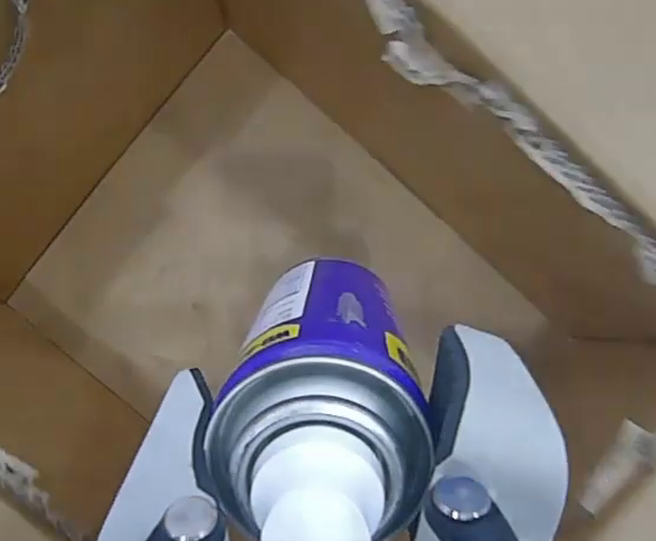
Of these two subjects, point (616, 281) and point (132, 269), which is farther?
point (132, 269)

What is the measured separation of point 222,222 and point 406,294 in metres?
0.124

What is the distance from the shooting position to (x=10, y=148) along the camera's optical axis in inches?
11.05

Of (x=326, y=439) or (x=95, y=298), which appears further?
(x=95, y=298)

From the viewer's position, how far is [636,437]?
21.8cm

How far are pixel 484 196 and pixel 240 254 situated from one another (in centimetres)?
15.5

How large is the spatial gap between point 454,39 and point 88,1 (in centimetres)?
16.1

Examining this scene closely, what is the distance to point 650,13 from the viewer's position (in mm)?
212

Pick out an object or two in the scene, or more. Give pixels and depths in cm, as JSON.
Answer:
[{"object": "open box", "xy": [549, 21], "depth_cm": 21.5}]

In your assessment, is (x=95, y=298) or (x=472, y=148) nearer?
(x=472, y=148)

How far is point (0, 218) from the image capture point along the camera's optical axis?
308mm

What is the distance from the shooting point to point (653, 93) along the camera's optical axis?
21.4 centimetres

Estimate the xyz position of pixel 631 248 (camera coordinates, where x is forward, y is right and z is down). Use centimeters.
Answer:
(22.1, 11.7, -0.8)

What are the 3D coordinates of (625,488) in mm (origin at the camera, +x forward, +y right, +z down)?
(212, 115, 85)

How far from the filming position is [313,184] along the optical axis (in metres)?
0.368

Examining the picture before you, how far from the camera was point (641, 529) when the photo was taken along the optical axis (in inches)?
8.16

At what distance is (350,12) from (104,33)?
12.3 cm

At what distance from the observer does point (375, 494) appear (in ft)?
0.293
